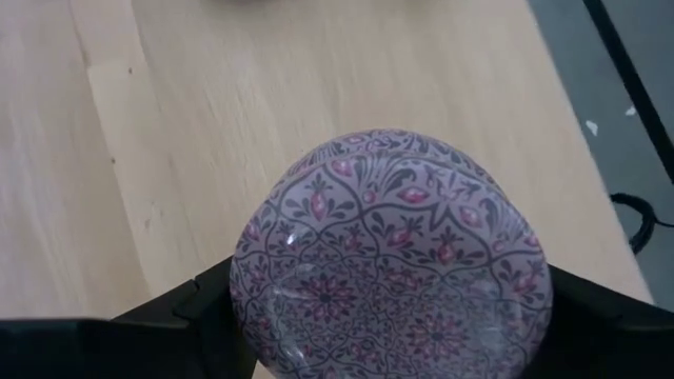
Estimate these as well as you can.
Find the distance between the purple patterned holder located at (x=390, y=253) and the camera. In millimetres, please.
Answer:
63 mm
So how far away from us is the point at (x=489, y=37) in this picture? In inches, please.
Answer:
6.6 in
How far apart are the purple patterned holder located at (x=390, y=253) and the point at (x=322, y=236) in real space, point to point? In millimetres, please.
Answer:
13 mm
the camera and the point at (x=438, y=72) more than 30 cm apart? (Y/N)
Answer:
N
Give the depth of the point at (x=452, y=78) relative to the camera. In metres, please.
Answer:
0.164 m
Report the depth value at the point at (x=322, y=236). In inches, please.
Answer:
2.5 in
